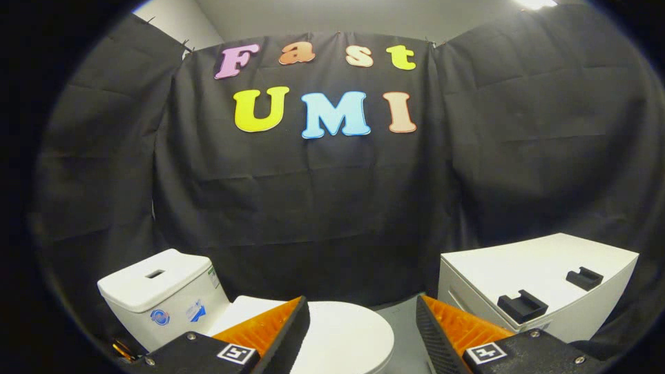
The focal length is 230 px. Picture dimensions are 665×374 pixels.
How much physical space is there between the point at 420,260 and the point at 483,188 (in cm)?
61.1

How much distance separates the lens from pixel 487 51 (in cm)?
89.8

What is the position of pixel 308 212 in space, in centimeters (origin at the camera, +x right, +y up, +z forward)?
(-12.3, -14.6, 112.0)

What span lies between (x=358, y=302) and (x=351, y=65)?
1.66 m

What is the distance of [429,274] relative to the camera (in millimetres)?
1171

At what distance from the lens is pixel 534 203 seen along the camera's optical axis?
673mm

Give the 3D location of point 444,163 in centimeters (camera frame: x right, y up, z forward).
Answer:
(62.5, 16.2, 116.5)

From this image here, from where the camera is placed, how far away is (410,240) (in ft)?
3.88

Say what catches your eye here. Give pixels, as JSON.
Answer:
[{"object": "blocky black mount", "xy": [531, 361]}, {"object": "small square black-and-white marker", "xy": [485, 352]}]

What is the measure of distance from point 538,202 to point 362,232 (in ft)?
2.90

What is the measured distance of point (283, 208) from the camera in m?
1.11

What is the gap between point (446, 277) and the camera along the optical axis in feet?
1.60

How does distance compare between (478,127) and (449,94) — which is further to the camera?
(449,94)

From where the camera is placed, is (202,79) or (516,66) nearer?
(516,66)

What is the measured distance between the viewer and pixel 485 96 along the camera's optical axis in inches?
36.83

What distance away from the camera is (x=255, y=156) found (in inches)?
44.35

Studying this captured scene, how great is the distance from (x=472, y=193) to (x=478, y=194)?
0.04m

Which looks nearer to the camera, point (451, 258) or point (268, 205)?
point (451, 258)
